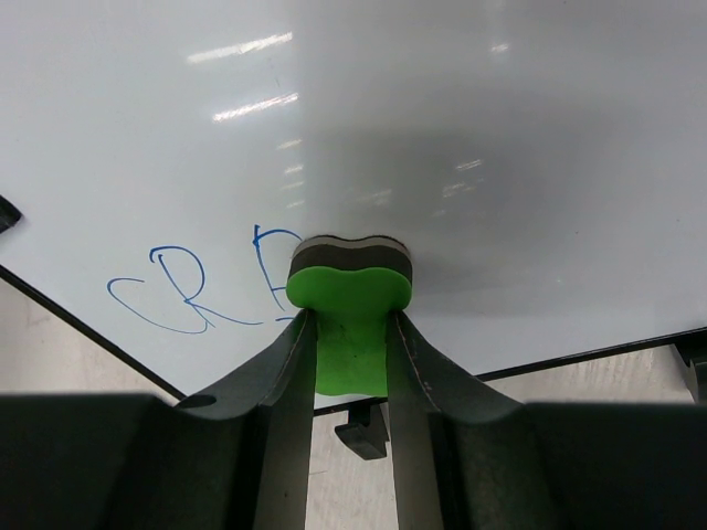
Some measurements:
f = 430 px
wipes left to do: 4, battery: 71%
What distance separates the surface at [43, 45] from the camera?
I'd estimate 4.1 inches.
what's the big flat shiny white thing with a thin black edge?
it's a whiteboard.
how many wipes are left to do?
there are 4 wipes left to do.
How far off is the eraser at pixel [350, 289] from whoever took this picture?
I'd say 5.5 inches.
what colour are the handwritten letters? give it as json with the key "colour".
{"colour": "blue"}
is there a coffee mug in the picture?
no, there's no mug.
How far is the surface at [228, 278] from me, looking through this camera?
That's 6.0 inches.
